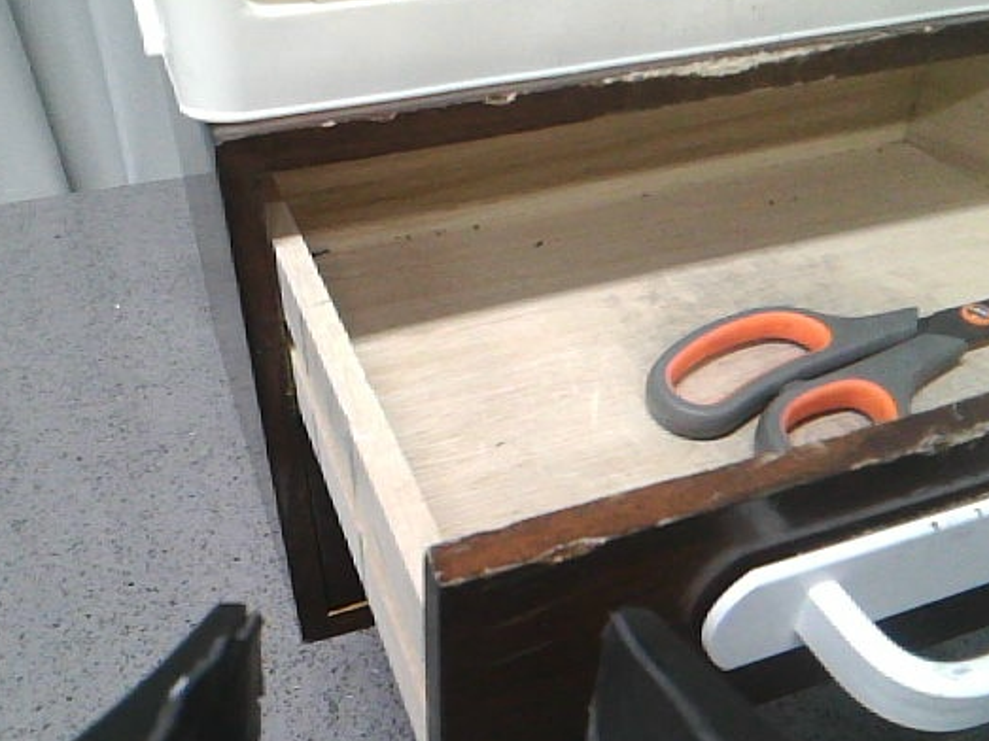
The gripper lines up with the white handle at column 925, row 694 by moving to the right.
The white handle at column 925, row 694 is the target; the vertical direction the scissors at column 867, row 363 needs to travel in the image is down.
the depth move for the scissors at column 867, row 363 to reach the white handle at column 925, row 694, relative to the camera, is closer
